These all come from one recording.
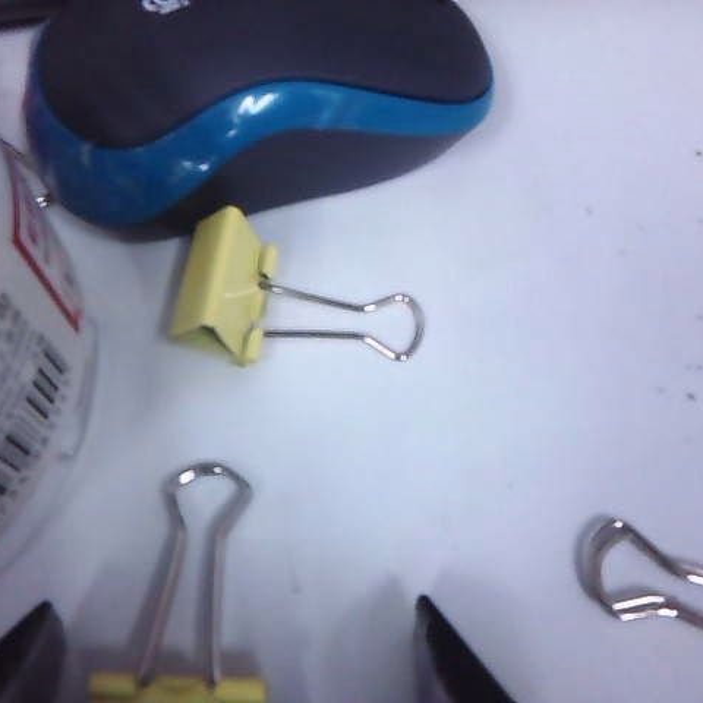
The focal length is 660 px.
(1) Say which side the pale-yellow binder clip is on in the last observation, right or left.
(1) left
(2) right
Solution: (1)
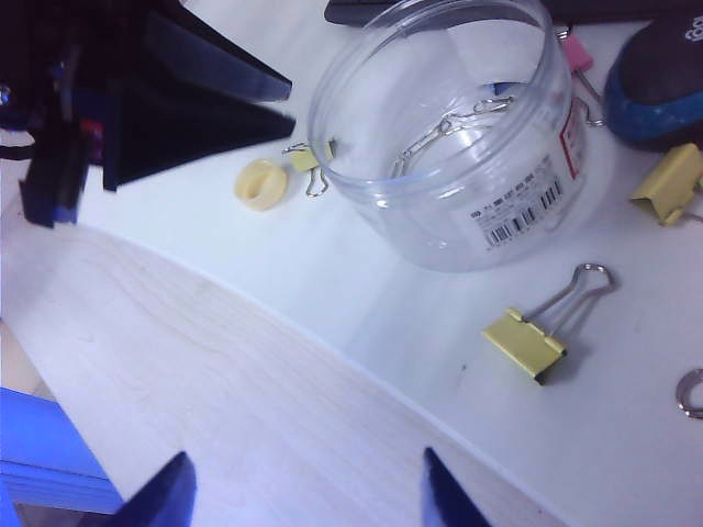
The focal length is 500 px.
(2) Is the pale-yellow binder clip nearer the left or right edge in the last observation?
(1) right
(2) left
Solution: (1)
